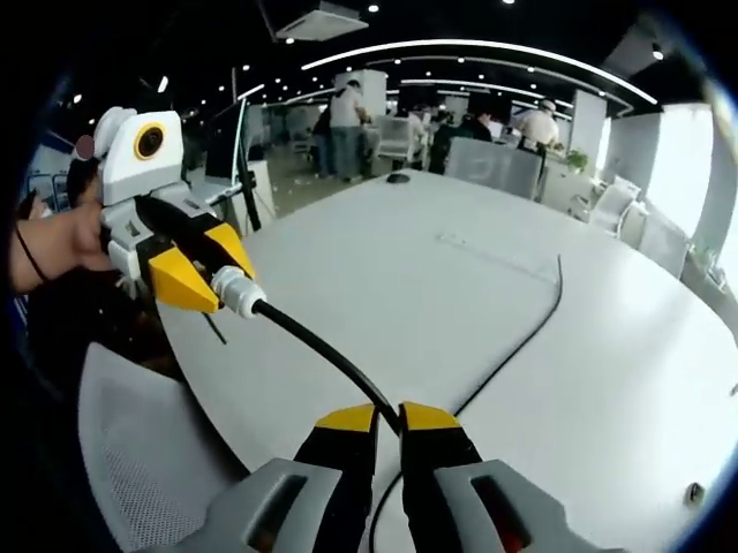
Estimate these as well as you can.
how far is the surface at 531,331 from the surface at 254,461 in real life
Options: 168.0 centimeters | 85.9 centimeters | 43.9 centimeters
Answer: 43.9 centimeters
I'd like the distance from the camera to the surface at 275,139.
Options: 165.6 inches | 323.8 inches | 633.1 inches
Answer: 165.6 inches
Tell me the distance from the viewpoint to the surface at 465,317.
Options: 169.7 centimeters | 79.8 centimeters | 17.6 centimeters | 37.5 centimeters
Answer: 37.5 centimeters
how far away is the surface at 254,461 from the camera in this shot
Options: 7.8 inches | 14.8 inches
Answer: 7.8 inches
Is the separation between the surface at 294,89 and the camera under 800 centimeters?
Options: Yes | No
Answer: Yes
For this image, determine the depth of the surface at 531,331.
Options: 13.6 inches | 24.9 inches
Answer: 13.6 inches
